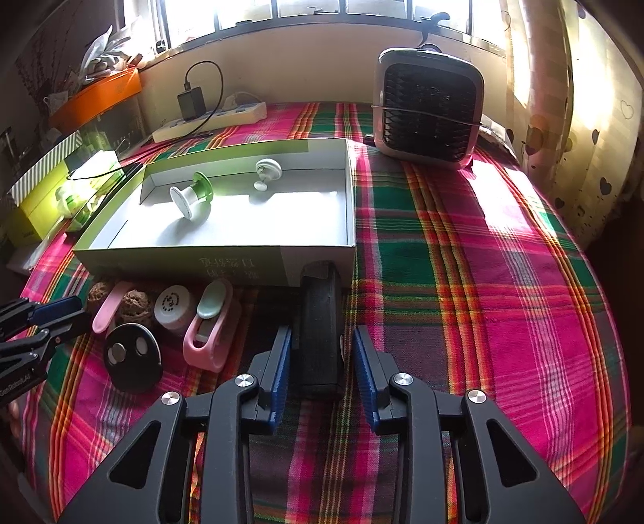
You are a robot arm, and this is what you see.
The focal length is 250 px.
The distance from the camera to pixel [331, 436] is 97 millimetres.
In camera coordinates, the power strip at [211, 123] has a depth of 378 millimetres.
The estimated depth of the small fan heater at [429, 109] from the camera is 190 millimetres.
The z-distance from the camera to pixel [269, 278] is 146 millimetres.
The z-distance from the camera to the black upright block at [320, 327] is 109 millimetres.
Pixel [519, 218] has a depth from the camera of 192 millimetres.
